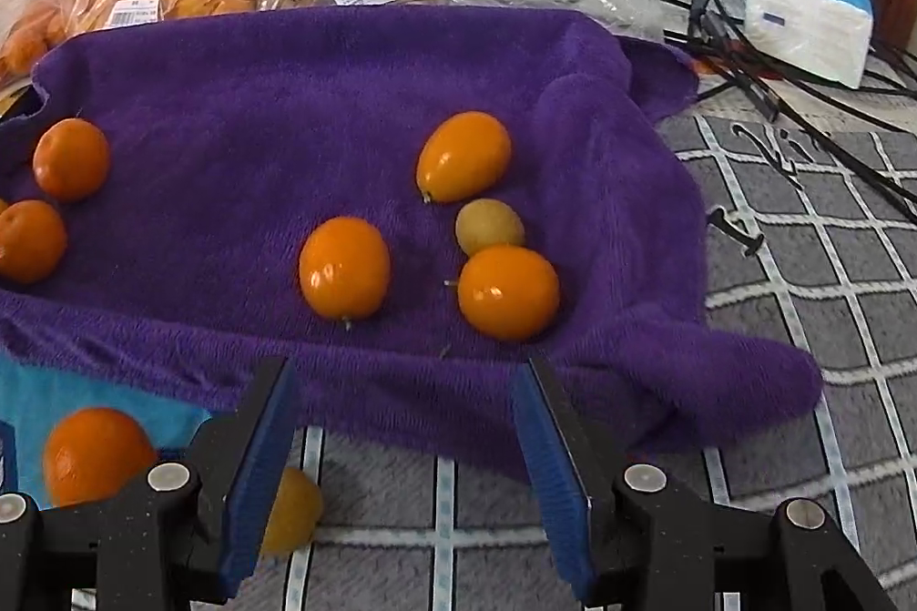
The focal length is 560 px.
1. Coming at the tissue pack from the side opposite the kumquats: is that the left or right in the camera image?
right
2. If the wrist camera were aimed at the tissue pack, which way should it pan to aim at the kumquats, left or right?
left
3. Say someone nudges the yellow fruit at x=290, y=510 straight away from the middle of the picture. Would it slide right or left?
left
